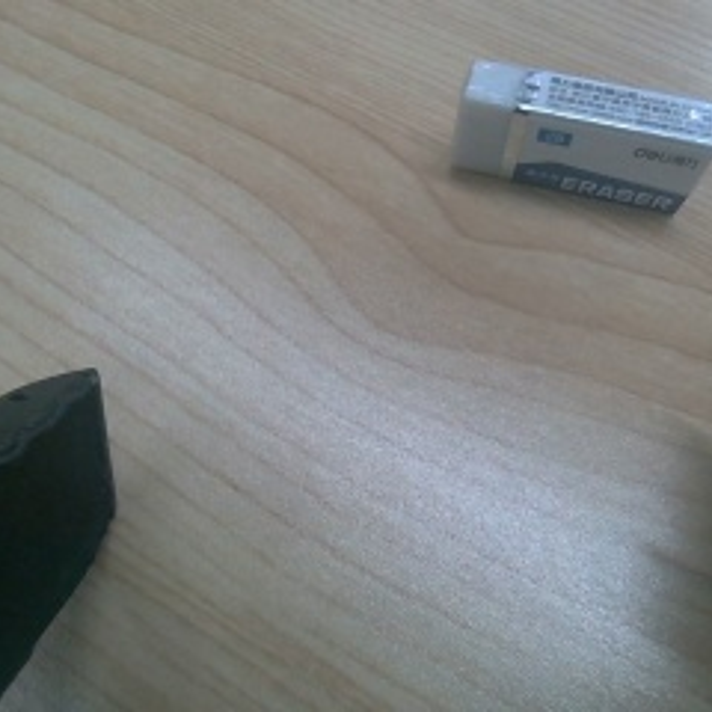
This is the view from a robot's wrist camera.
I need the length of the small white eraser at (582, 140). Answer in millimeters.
About 43 mm.
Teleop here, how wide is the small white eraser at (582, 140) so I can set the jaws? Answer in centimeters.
About 2 cm.
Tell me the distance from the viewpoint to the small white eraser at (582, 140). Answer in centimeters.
About 11 cm.
